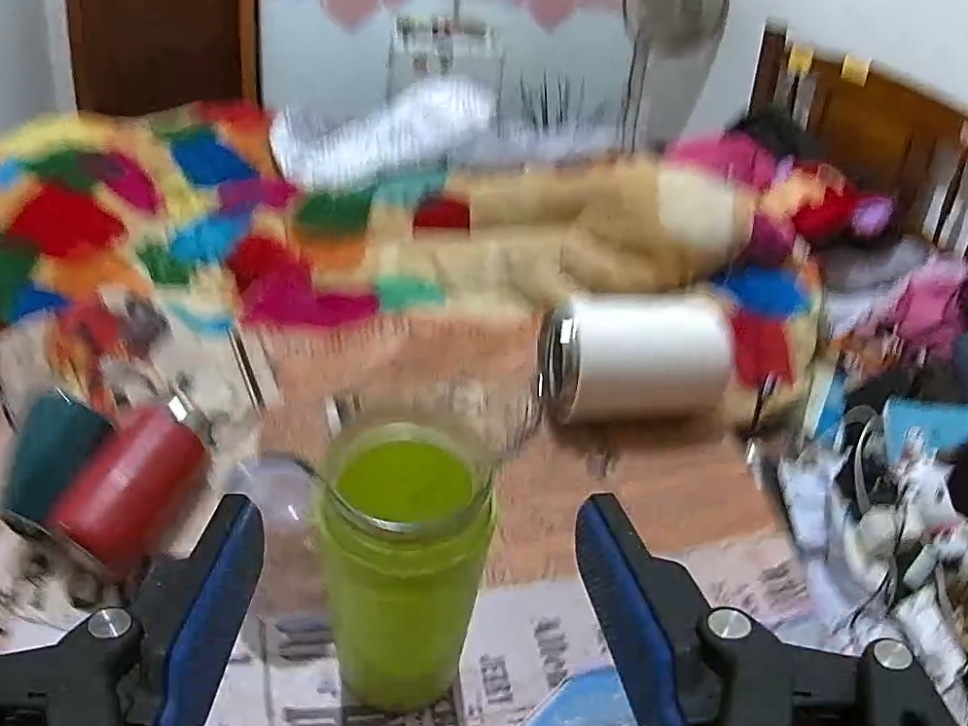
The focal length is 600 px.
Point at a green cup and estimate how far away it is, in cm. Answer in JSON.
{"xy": [406, 501], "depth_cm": 17.8}
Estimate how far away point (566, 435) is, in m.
0.427
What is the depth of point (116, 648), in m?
0.069
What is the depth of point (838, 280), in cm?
95.0
